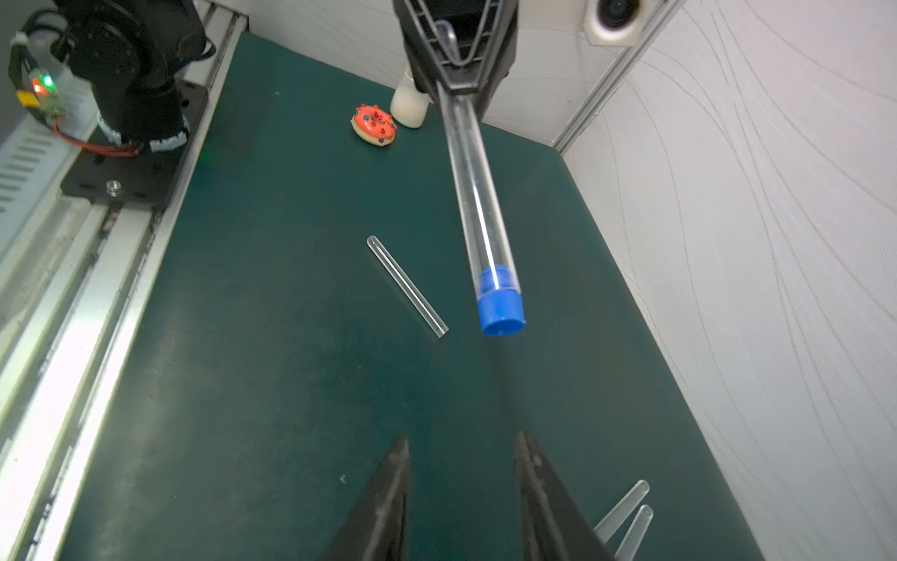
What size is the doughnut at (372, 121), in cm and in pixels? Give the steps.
Actual span: about 7.5 cm
Edges: (355, 112), (393, 138)
Apparent span = sqrt((393 - 355)^2 + (138 - 112)^2) = 46 px
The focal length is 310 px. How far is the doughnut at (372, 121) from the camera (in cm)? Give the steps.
Distance = focal length * actual span / apparent span = 310 * 7.5 / 46 = 50.5 cm
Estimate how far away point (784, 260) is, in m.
0.460
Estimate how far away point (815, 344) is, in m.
0.424
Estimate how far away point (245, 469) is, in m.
0.244
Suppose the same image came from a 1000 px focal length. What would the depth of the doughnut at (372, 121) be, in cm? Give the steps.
Distance = focal length * actual span / apparent span = 1000 * 7.5 / 46 = 163.0 cm
